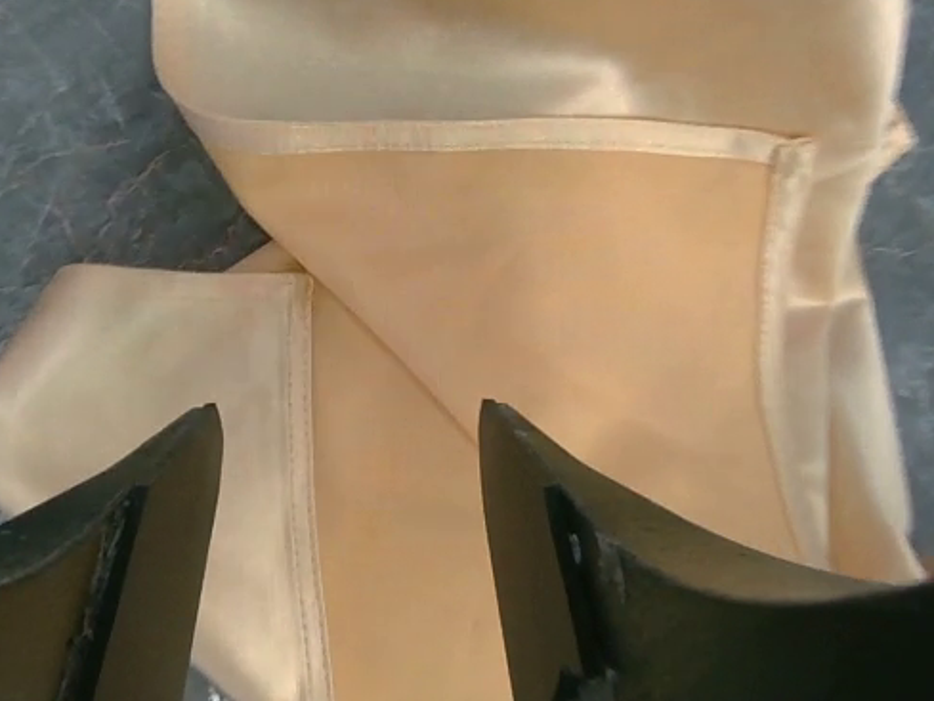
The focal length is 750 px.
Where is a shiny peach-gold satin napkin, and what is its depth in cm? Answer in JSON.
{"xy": [556, 127], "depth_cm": 18.4}
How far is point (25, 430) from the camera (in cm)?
17.3
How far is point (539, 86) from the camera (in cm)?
18.5
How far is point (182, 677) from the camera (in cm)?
11.8
